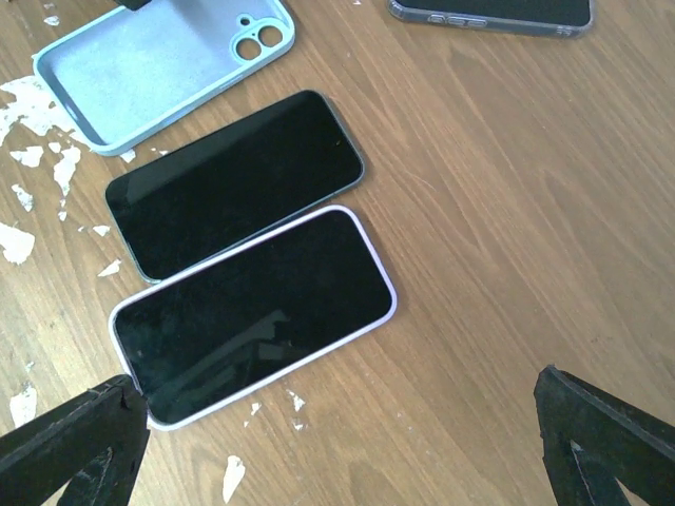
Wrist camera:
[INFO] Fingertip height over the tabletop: 0.15 m
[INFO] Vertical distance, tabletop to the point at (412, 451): 0.00 m
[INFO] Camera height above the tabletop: 0.25 m
